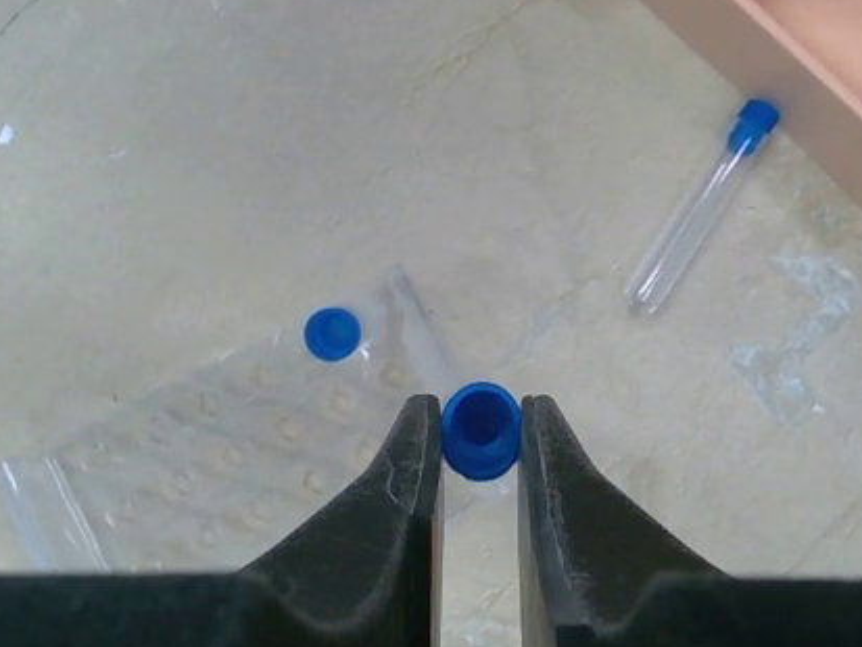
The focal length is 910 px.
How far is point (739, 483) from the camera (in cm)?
30.6
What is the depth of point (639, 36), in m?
0.32
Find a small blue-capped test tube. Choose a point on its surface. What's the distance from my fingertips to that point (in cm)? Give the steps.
Where the fingertips would meet: at (482, 414), depth ~ 15.0 cm
Small blue-capped test tube: at (481, 428), depth ~ 13.9 cm
Forward = object depth - fingertip depth = 13.9 - 15.0 = -1.1 cm
Right of the fingertips ~ 0.0 cm
Down from the fingertips ~ 0.1 cm
Distance = sqrt(forward**2 + right**2 + down**2) = sqrt((-1.1)**2 + 0.0**2 + 0.1**2) = 1.1 cm
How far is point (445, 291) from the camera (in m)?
0.30
